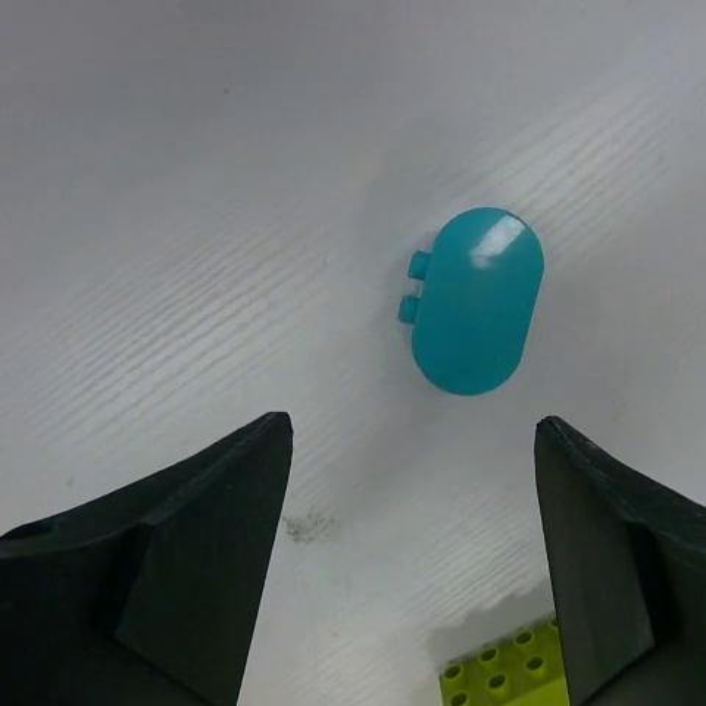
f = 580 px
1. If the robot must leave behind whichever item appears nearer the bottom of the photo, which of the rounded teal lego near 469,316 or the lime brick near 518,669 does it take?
The rounded teal lego.
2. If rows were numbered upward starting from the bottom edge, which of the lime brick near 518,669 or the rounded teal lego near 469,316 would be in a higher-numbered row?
The rounded teal lego.
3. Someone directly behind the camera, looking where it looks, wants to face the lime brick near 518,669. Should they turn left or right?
Right.
